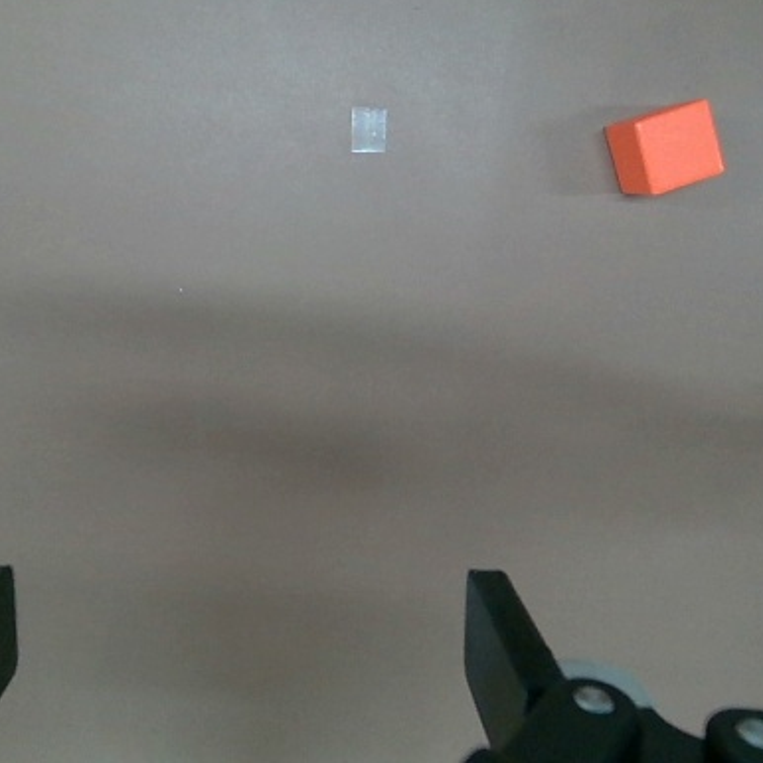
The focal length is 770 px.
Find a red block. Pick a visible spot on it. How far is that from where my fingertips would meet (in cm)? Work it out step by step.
Where the fingertips would meet: pixel (242, 586), depth ≈ 16.4 cm
Red block: pixel (665, 151), depth ≈ 47.8 cm
Ahead = object depth − fingertip depth = 47.8 − 16.4 = 31.4 cm
Right of the fingertips ≈ 24.5 cm
Down from the fingertips ≈ -15.4 cm
Distance = √(ahead² + right² + down²) = √(31.4² + 24.5² + (-15.4)²) = 42.7 cm
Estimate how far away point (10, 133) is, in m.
0.522
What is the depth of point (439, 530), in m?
0.570
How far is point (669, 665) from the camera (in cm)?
58.9
